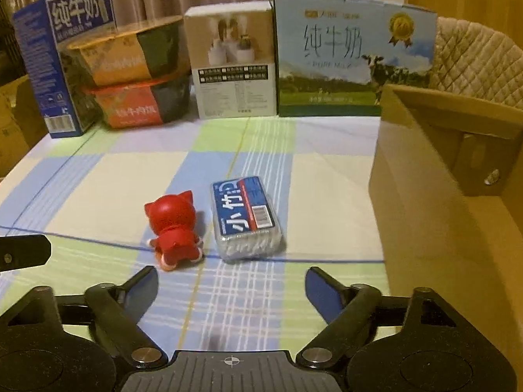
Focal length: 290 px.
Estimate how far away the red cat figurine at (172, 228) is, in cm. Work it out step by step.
True size ≈ 6.0 cm
Edge pixels: (165, 195), (179, 261)
Size in pixels = √((179 - 165)² + (261 - 195)²) = 67 px
Depth = focal length · true size / size in pixels = 290 · 6.0 / 67 = 26.0 cm
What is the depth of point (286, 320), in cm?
20.7
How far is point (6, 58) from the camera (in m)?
1.217
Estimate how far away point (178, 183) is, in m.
0.346
